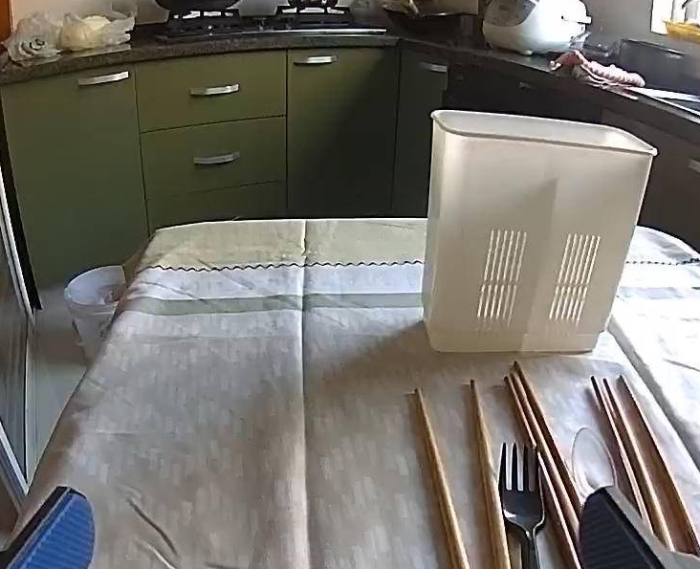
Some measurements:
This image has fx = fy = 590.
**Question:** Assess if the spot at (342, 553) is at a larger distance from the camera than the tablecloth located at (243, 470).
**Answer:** no

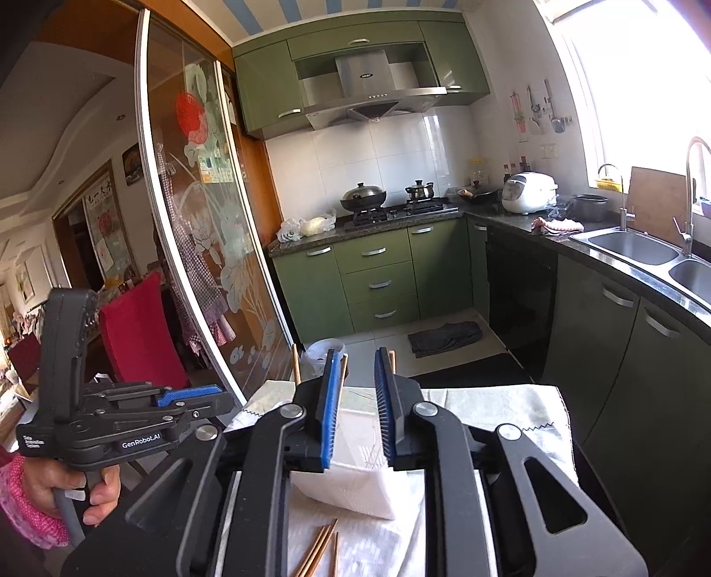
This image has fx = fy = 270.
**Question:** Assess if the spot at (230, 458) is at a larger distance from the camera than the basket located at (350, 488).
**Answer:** no

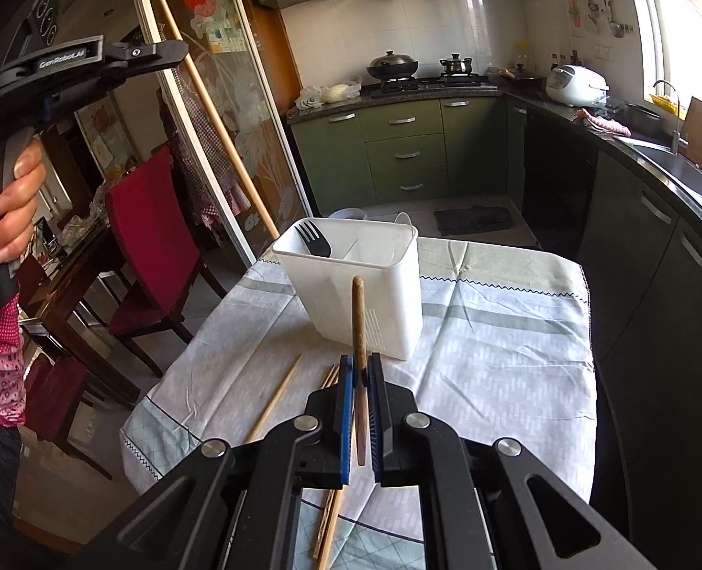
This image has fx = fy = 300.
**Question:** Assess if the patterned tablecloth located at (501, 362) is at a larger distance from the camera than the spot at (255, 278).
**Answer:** no

